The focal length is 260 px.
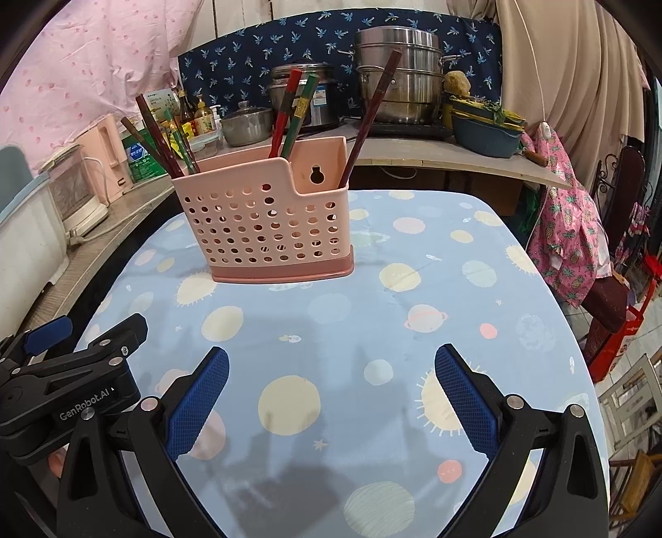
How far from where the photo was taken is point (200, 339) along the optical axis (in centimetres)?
24.3

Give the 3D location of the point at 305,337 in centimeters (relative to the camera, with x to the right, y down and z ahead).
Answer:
(-2.6, 5.6, 23.9)

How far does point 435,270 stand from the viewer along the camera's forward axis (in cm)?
28.7

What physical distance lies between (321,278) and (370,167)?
39.5 centimetres

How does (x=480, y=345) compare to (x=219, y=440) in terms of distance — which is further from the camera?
(x=480, y=345)

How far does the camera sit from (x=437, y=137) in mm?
649

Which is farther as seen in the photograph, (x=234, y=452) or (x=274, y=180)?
(x=274, y=180)

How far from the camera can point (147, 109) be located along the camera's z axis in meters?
0.153

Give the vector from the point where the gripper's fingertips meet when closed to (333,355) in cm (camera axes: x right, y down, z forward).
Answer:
(-0.1, 3.2, 9.3)

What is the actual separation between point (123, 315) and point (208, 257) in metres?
0.168

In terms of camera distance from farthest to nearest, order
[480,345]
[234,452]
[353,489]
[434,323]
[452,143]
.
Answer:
[452,143]
[434,323]
[480,345]
[234,452]
[353,489]

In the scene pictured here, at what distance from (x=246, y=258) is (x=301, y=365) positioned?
0.138 meters

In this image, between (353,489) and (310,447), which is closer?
(353,489)

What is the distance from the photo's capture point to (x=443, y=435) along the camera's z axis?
6.16 inches

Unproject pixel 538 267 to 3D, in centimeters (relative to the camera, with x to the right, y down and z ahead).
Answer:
(71.5, -3.9, 68.2)

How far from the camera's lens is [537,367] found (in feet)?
0.582

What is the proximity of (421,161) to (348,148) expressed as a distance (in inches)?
7.38

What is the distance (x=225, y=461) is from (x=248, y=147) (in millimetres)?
831

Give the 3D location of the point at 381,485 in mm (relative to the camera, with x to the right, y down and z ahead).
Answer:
(34, 147, 136)

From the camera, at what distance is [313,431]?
17.2 centimetres

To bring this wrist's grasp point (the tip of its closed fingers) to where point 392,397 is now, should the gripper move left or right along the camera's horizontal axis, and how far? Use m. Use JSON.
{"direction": "right", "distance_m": 0.047}

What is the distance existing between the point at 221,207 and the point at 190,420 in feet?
0.706

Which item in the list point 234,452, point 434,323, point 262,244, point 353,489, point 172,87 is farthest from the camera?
point 172,87

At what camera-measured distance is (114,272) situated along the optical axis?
347 millimetres

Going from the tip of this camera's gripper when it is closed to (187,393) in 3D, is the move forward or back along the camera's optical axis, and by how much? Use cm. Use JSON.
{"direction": "back", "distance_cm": 5.6}

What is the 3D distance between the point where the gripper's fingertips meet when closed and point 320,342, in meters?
0.107

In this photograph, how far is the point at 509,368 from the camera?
0.184 m
